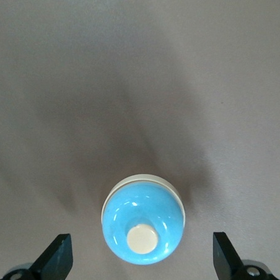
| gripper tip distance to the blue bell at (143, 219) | 1.9 cm |
